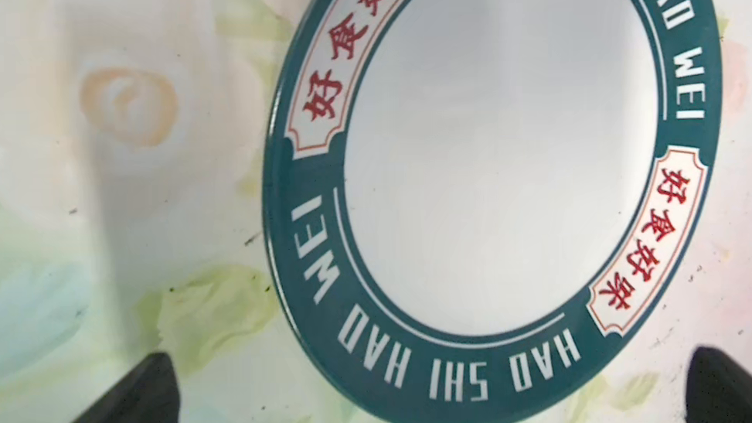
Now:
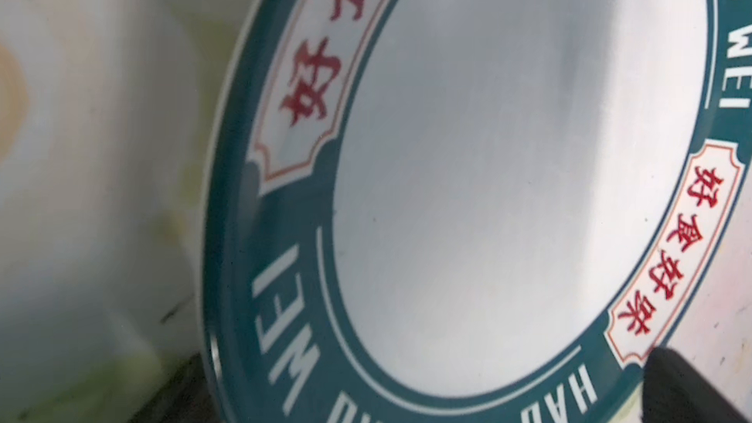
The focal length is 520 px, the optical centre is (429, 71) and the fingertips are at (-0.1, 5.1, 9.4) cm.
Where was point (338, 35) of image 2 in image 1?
[338, 68]
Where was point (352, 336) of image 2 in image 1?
[363, 267]
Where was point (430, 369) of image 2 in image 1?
[428, 307]
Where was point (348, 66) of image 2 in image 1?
[347, 87]
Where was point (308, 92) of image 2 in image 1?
[321, 101]
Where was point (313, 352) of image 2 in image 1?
[335, 270]
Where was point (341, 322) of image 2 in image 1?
[354, 256]
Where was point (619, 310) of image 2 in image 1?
[600, 287]
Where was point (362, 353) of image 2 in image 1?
[371, 281]
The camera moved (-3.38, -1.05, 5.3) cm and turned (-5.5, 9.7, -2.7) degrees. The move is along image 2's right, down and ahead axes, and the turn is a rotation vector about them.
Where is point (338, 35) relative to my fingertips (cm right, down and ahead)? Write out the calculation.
In image 1: (338, 68)
Lens distortion: small
Corrected for the turn = (338, 68) rotated by (5.5, -9.7, 2.7) degrees = (244, 10)
Shift in x = 244 - 338 = -94 px
Pixels from centre = 244 - 429 = -185 px
Depth = (focal length * move right - pixels from centre * move ahead) / shift = (520 * (-3.38) - (-185) * 5.3) / (-94) = (-1757.6 - (-980.5)) / (-94) = -777.1 / (-94) = 8.3 cm
Right of the camera = (x - centre x) * depth / focal length = (338 - 429) * 8.3 / 520 = -1.5 cm
Down from the camera = (y - centre y) * depth / focal length = (35 - 71) * 8.3 / 520 = -0.6 cm
Offset = (right, down, depth) - fingertips = (-1.5, -0.6, 8.3) - (-0.1, 5.1, 9.4) = (-1.4, -5.7, -1.1) cm
Would the fingertips close on that exact spot? no
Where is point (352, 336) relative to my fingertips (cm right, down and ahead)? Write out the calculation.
In image 1: (363, 267)
Lens distortion: small
Corrected for the turn = (363, 267) rotated by (5.5, -9.7, 2.7) degrees = (266, 213)
Shift in y = 213 - 336 = -123 px
Pixels from centre = 213 - 71 = 142 px
Depth = (focal length * move down - pixels from centre * move ahead) / shift = (520 * (-1.05) - 142 * 5.3) / (-123) = (-546 - 752.6) / (-123) = -1298.6 / (-123) = 10.6 cm
Right of the camera ≈ -1.5 cm
Down from the camera ≈ 5.0 cm
Offset = (right, down, depth) - fingertips = (-1.5, 5.0, 10.6) - (-0.1, 5.1, 9.4) = (-1.4, -0.1, 1.2) cm
Would the fingertips close on that exact spot? maybe
